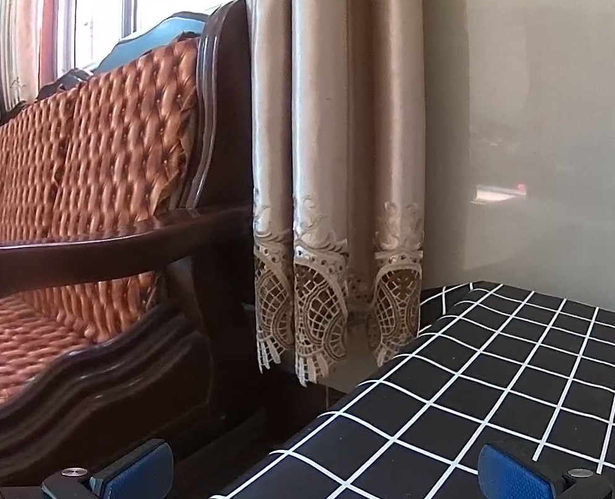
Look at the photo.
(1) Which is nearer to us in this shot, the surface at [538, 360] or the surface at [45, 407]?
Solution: Depth-wise, of the surface at [538, 360] and the surface at [45, 407], the nearer is the surface at [538, 360].
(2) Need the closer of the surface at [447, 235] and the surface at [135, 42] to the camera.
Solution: Out of the surface at [447, 235] and the surface at [135, 42], closest to the camera is the surface at [447, 235].
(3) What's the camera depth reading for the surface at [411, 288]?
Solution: Seen from the camera, the surface at [411, 288] lies at a depth of 56.2 cm.
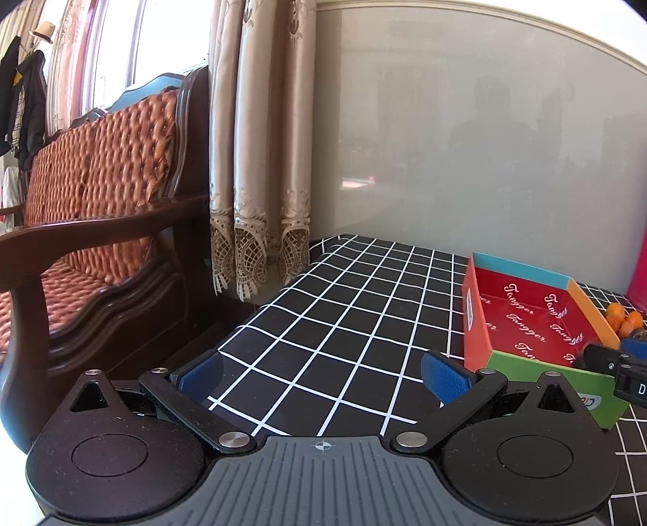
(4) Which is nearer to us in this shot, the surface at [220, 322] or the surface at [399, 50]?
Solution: Depth-wise, of the surface at [220, 322] and the surface at [399, 50], the nearer is the surface at [399, 50].
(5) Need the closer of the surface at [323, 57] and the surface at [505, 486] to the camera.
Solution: Out of the surface at [323, 57] and the surface at [505, 486], closest to the camera is the surface at [505, 486].
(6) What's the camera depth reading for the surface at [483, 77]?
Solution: Seen from the camera, the surface at [483, 77] lies at a depth of 42.9 cm.
